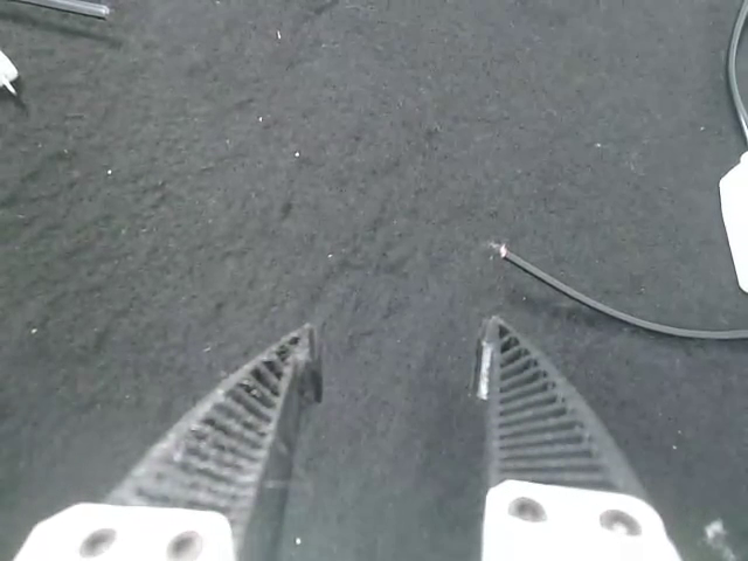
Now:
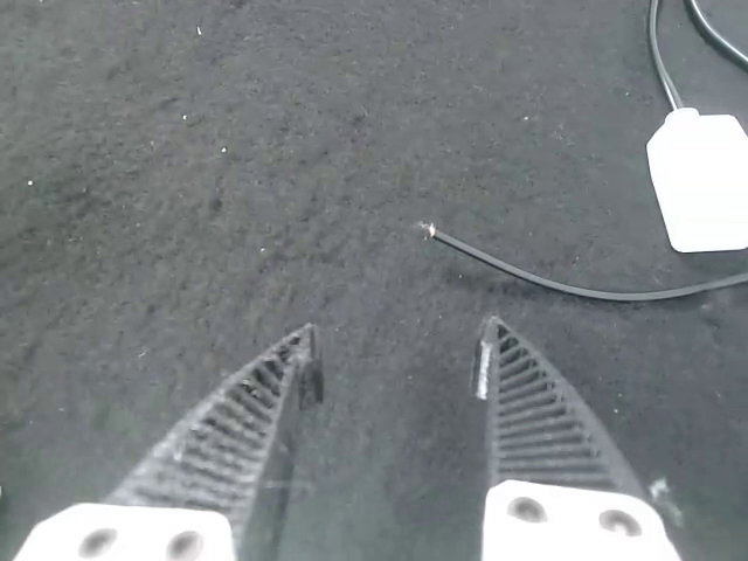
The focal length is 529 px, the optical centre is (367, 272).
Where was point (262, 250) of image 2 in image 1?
[329, 256]
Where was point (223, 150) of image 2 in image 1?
[296, 154]
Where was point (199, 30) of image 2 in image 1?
[278, 34]
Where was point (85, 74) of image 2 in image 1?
[167, 69]
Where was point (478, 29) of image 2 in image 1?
[554, 53]
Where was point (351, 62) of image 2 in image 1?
[426, 76]
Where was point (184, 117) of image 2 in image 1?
[259, 119]
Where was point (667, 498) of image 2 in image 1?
[723, 540]
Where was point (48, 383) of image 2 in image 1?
[116, 369]
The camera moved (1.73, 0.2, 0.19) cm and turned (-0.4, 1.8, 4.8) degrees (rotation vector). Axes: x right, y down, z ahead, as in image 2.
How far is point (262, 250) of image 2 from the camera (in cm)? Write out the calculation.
Match in image 1: (329, 256)
Lens distortion: small
With the camera's turn undone = (329, 256) rotated by (0.4, -1.8, -4.8) degrees = (311, 256)
Disparity in x = 311 - 262 = 49 px
Pixels from centre = 311 - 367 = -56 px
Depth = (focal length * move right - pixels from centre * move ahead) / disparity = (529 * 1.73 - (-56) * 0.19) / 49 = (915.17 - (-10.64)) / 49 = 925.81 / 49 = 18.9 cm
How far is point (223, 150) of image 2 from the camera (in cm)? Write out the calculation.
Match in image 1: (296, 154)
Lens distortion: small
With the camera's turn undone = (296, 154) rotated by (0.4, -1.8, -4.8) degrees = (269, 157)
Disparity in x = 269 - 223 = 46 px
Pixels from centre = 269 - 367 = -98 px
Depth = (focal length * move right - pixels from centre * move ahead) / disparity = (529 * 1.73 - (-98) * 0.19) / 46 = (915.17 - (-18.62)) / 46 = 933.79 / 46 = 20.3 cm
